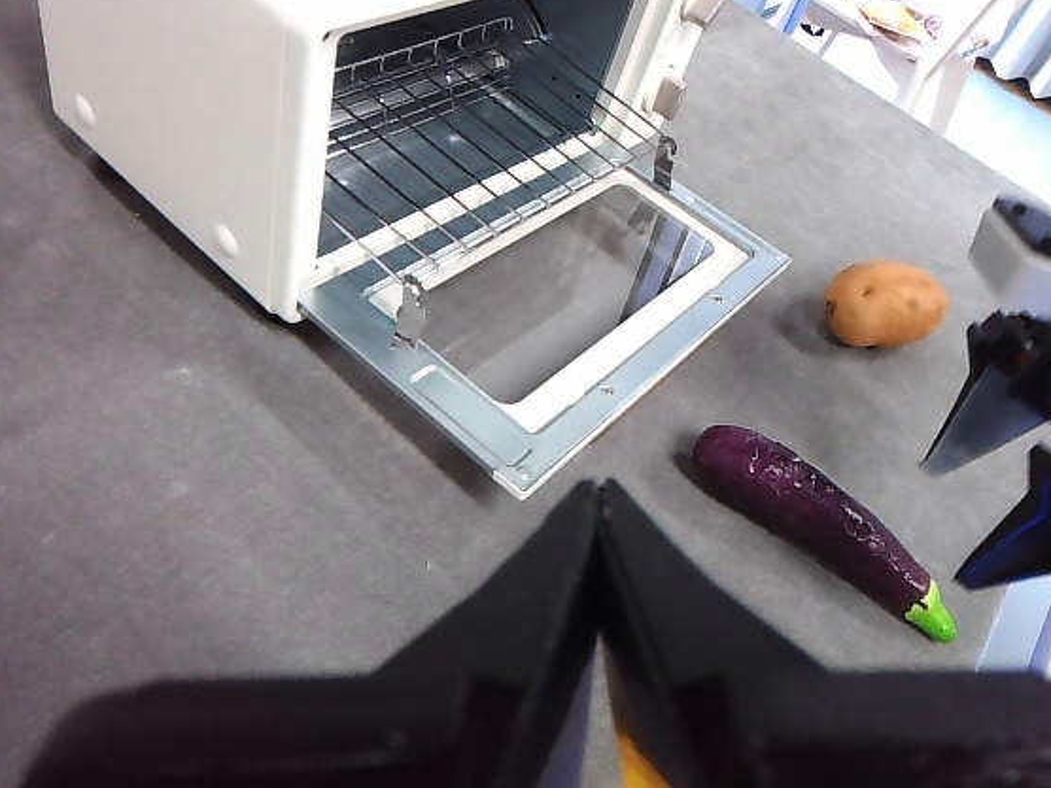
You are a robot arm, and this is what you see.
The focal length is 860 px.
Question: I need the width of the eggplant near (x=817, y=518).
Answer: About 4.1 cm.

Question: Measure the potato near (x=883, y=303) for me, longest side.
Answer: About 8.8 cm.

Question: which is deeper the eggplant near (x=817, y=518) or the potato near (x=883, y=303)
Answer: The potato.

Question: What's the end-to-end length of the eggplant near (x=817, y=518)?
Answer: About 15.7 cm.

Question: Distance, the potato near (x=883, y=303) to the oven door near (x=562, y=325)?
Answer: About 22.5 cm.

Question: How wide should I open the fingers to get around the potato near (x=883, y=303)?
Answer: About 6.3 cm.

